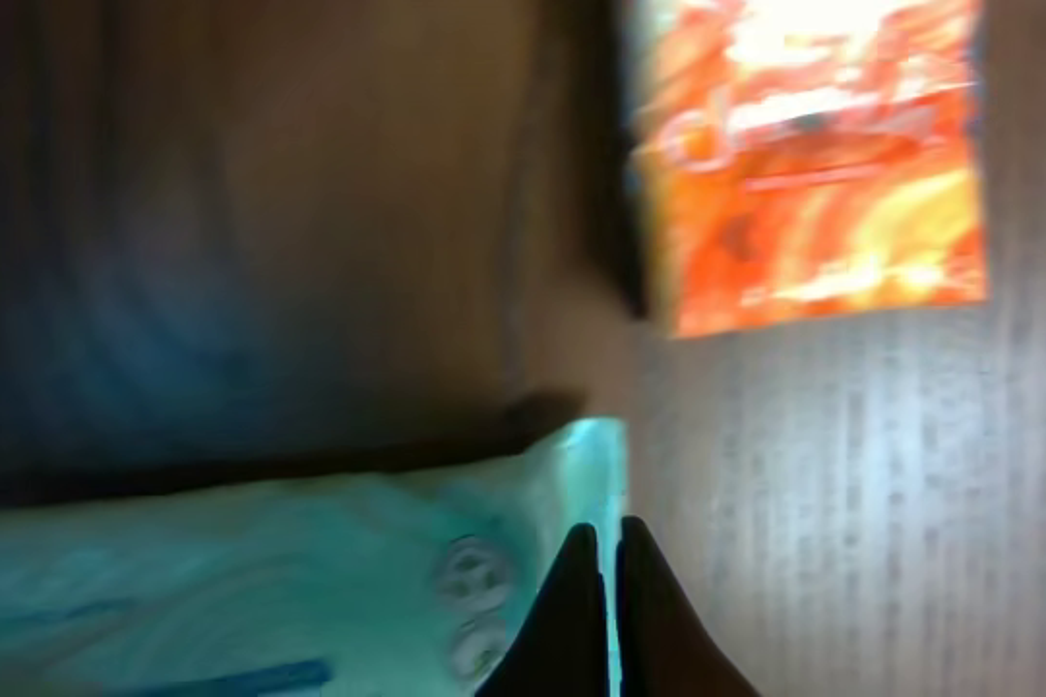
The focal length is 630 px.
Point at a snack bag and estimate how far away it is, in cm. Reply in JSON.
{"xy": [806, 103], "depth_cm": 10.0}
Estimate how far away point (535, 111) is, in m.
0.120
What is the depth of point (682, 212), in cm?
10.1
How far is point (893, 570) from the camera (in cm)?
13.7
